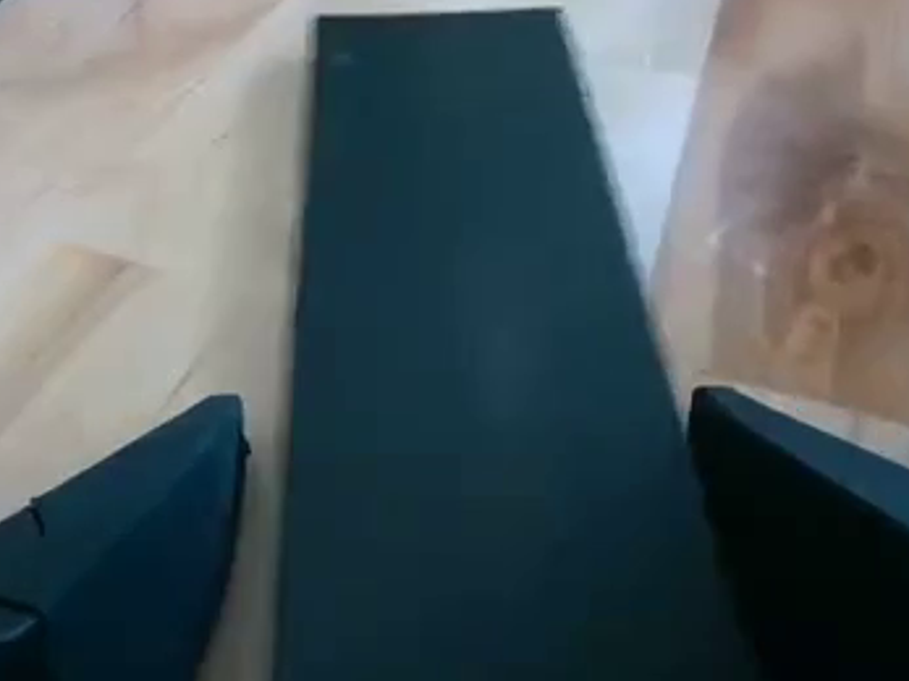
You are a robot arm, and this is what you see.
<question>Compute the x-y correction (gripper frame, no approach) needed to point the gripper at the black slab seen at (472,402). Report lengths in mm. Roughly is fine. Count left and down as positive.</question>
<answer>(4, -7)</answer>
